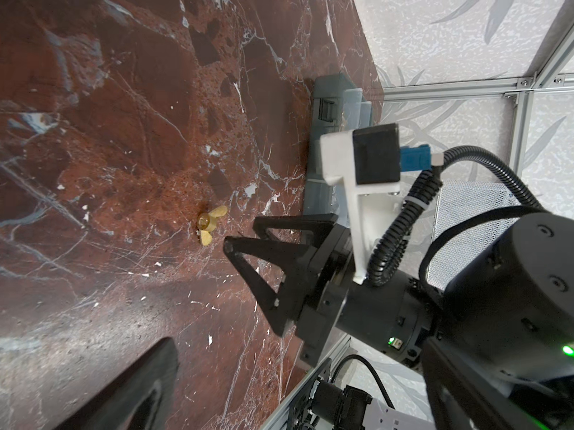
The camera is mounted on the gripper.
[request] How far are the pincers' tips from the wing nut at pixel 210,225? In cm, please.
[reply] 15.3 centimeters
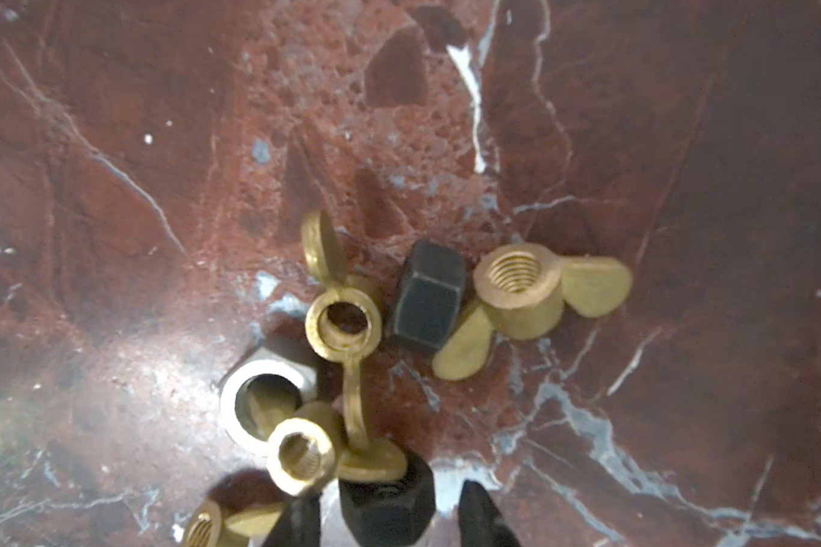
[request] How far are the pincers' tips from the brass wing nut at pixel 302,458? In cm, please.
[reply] 2.4 centimeters
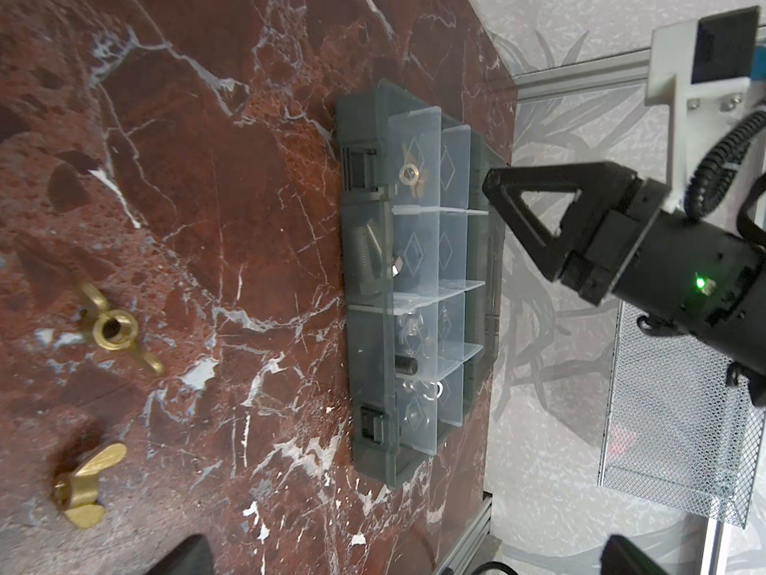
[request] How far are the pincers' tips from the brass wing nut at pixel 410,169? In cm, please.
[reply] 29.4 centimeters
